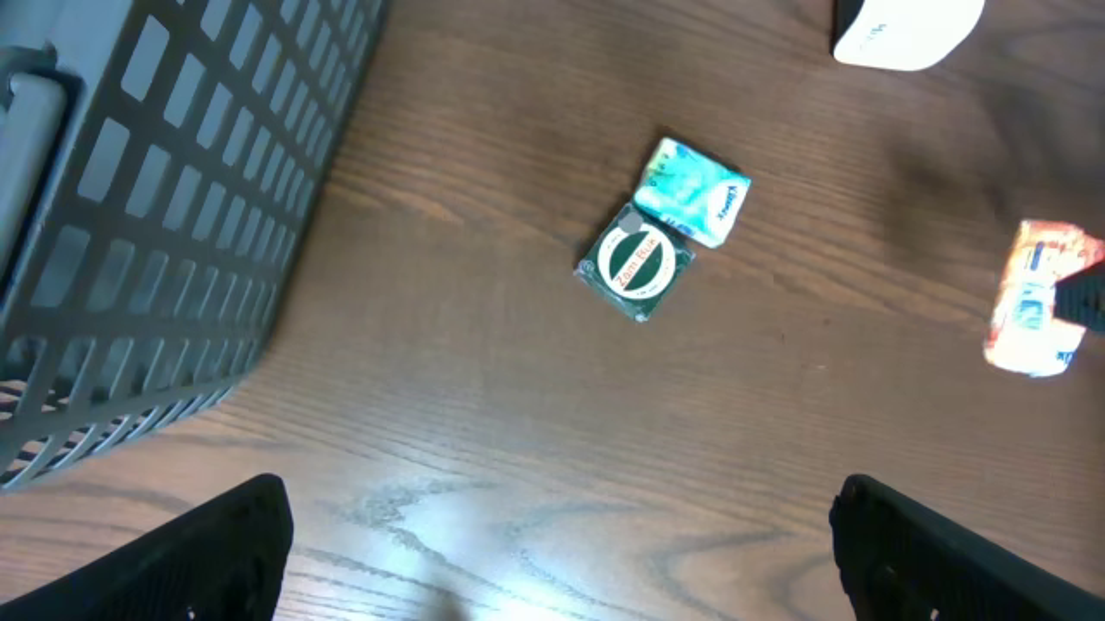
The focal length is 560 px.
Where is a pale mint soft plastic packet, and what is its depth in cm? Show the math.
Pixel: (693, 192)
Opposite edges: (646, 171), (735, 215)
Apparent size = √((735 − 646)² + (215 − 171)²) = 99 px
Actual size ≈ 7.2 cm
Depth = focal length × actual size / apparent size = 560 × 7.2 / 99 = 40.7 cm
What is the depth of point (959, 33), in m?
0.414
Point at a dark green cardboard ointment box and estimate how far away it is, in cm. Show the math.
Pixel: (631, 268)
Opposite edges: (606, 299), (664, 226)
Apparent size = √((664 − 606)² + (299 − 226)²) = 93 px
Actual size ≈ 6.7 cm
Depth = focal length × actual size / apparent size = 560 × 6.7 / 93 = 40.3 cm
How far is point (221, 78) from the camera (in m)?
0.219
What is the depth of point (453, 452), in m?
0.405
